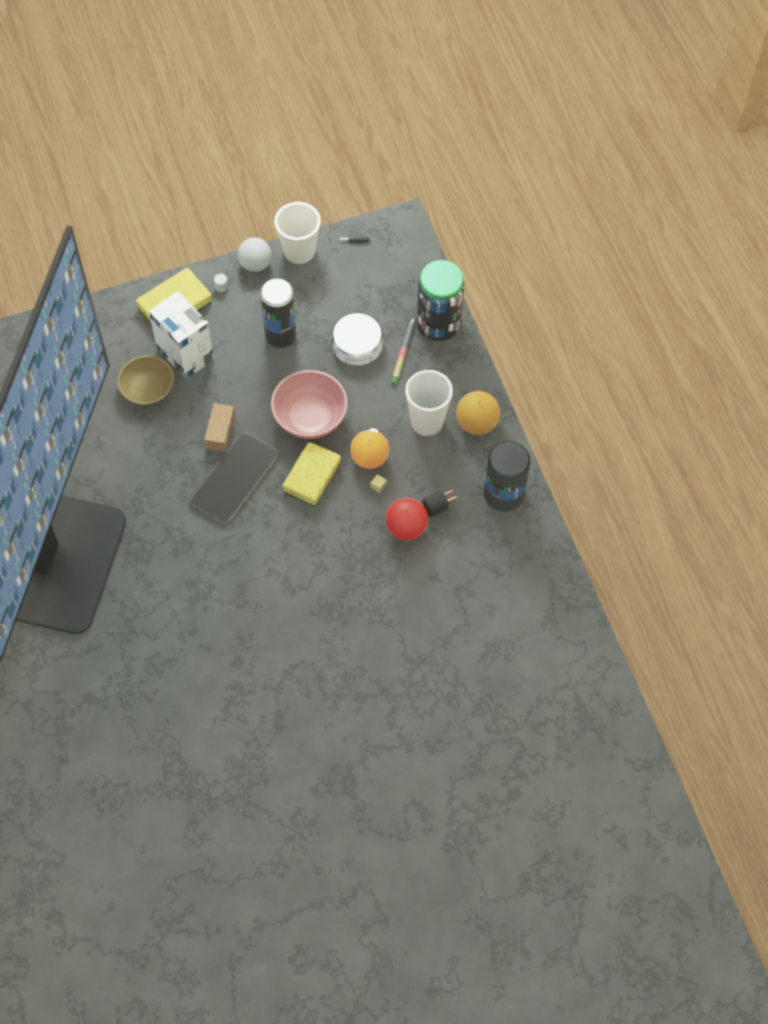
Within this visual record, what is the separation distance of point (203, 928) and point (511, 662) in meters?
0.606

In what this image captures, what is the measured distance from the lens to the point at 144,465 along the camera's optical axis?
2724mm

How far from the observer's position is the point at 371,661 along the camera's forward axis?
8.457 ft

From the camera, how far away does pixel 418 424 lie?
107.02 inches

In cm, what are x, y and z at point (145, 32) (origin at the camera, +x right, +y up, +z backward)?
(-56.1, 112.7, -396.5)

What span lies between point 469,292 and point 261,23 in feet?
2.919

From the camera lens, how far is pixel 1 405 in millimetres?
2217

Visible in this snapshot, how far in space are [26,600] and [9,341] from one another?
0.481 m

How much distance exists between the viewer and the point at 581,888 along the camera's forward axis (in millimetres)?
2427

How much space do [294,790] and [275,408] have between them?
2.071 ft

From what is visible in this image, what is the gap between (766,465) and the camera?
11.384ft

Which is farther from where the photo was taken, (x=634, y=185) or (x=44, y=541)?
(x=634, y=185)

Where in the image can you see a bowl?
(309, 404)

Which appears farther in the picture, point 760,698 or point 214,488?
point 760,698

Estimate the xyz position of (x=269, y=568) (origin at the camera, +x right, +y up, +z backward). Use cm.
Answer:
(-18.0, -8.9, -264.5)

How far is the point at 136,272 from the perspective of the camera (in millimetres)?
3668

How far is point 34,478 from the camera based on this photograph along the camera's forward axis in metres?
2.423

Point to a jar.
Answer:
[440,300]

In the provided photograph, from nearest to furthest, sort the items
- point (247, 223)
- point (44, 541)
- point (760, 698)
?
point (44, 541) < point (760, 698) < point (247, 223)
